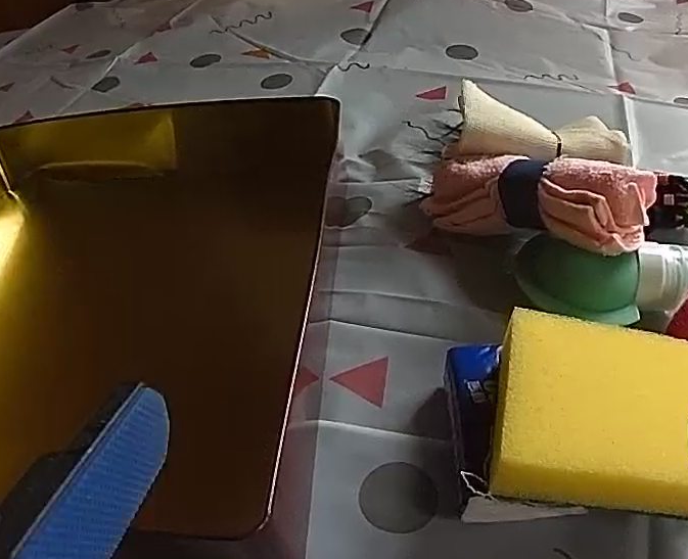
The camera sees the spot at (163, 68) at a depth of 56.0 cm.
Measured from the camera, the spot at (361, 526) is 23.1 cm away.
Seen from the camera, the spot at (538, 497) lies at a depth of 19.4 cm.
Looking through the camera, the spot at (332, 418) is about 26.9 cm away.
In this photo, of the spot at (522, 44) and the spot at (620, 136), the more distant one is the spot at (522, 44).
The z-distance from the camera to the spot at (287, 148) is 39.6 cm.
